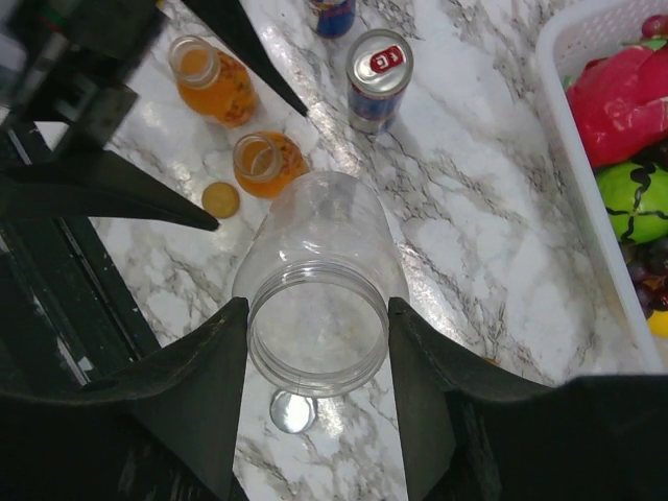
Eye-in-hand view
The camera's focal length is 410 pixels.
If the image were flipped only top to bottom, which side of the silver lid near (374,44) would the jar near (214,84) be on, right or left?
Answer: Left.
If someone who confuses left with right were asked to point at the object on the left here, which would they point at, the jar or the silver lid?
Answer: The silver lid.
